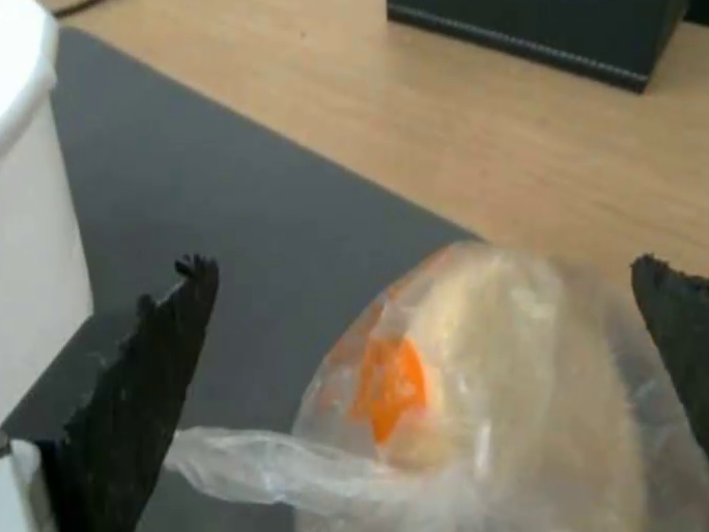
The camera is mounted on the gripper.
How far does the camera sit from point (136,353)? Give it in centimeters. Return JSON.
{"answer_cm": 9.3}
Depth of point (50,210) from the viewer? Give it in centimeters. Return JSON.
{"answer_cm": 18.2}
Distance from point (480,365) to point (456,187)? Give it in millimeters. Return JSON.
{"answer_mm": 161}
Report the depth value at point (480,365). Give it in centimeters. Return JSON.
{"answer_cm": 11.0}
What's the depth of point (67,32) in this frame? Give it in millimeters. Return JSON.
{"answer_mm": 436}
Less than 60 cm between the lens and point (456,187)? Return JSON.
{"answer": true}
